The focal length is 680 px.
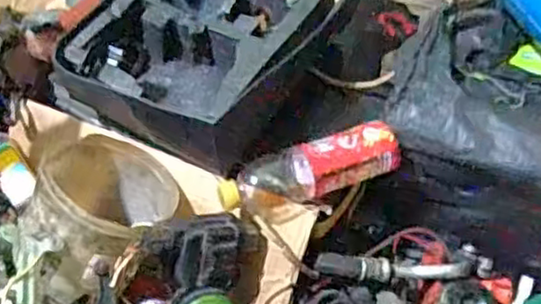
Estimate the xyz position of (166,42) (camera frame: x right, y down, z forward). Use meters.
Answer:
(-0.121, -0.127, 0.782)

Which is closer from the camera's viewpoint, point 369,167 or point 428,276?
point 369,167

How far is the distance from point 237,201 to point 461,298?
27.6 cm

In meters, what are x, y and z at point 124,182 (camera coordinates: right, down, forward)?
(-0.170, 0.035, 0.784)

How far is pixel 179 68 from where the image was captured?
813 millimetres

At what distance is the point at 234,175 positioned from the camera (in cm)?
69.8

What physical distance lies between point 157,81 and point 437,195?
13.81 inches

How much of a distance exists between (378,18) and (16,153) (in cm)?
49.2

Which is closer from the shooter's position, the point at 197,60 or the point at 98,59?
the point at 98,59

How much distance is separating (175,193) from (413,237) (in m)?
0.276

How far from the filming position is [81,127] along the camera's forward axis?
797mm

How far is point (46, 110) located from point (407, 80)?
0.436 meters

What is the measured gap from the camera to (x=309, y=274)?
73.5 centimetres

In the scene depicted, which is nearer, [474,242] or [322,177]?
[322,177]

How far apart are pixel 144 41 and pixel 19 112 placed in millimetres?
186

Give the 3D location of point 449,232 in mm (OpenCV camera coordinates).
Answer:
(206, 93, 816)

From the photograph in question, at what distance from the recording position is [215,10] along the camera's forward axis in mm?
815

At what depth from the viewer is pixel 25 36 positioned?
0.799 metres

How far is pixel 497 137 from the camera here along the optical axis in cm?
70.0

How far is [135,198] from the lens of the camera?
785mm

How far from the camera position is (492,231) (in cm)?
79.6
